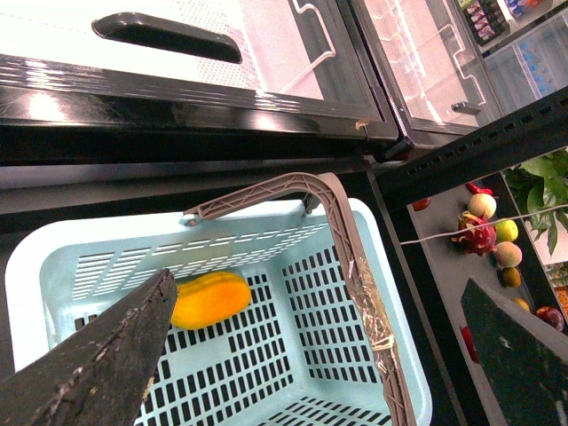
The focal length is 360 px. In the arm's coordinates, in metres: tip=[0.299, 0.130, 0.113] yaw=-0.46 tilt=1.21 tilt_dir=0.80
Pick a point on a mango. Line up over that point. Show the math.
Mango: at (209, 300)
Spot straight below the gripper: (95, 372)
Error right in the image ≈ 0.134 m
Error up in the image ≈ 0.112 m
Image right, in the arm's axes = (cos(yaw), sin(yaw)) = (cos(-0.46), sin(-0.46)) = (0.896, -0.444)
Image up, in the arm's axes = (-sin(yaw), cos(yaw)) = (0.444, 0.896)
Move = error right × image right + error up × image up = 0.134 × (0.896, -0.444) + 0.112 × (0.444, 0.896) = (0.170, 0.041) m
Target = tip + move = (0.299, 0.130) + (0.170, 0.041) = (0.469, 0.171) m
Distance to move = √(0.170² + 0.041²) = 0.175 m
Lined up already (within 0.02 m)? 0.175 ≥ 0.02, so no
